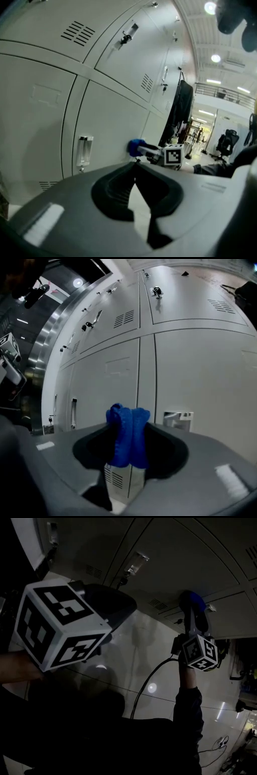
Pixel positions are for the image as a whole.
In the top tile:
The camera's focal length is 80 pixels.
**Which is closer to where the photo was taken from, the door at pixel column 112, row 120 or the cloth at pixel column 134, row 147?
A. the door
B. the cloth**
A

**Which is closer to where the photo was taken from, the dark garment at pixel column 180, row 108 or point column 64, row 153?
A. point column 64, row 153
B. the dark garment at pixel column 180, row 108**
A

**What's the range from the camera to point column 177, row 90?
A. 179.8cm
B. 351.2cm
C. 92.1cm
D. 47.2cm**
C

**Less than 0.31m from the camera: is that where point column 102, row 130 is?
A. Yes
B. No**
A

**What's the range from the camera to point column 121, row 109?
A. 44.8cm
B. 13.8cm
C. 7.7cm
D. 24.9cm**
D

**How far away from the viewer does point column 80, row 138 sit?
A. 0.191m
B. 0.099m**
A

